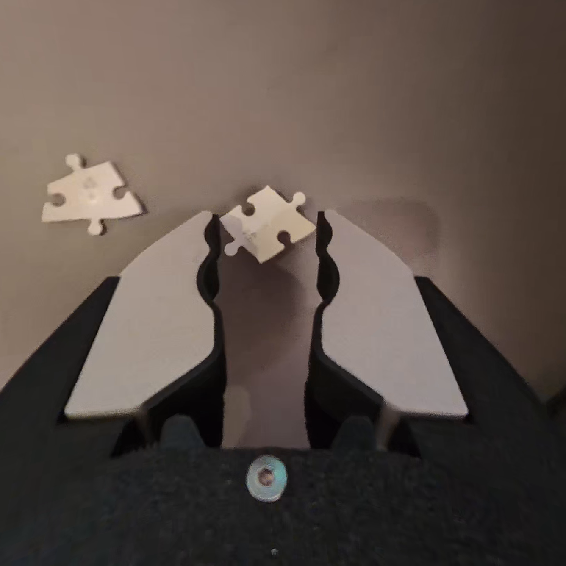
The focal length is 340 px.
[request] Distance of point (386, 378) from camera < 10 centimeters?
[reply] yep
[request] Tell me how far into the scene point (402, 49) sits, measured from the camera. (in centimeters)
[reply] 14.7 centimeters
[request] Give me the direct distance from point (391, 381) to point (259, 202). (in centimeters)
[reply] 9.4 centimeters
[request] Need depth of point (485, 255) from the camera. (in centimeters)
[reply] 17.6 centimeters
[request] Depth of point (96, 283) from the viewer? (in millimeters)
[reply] 151 millimeters
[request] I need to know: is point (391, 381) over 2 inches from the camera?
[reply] yep
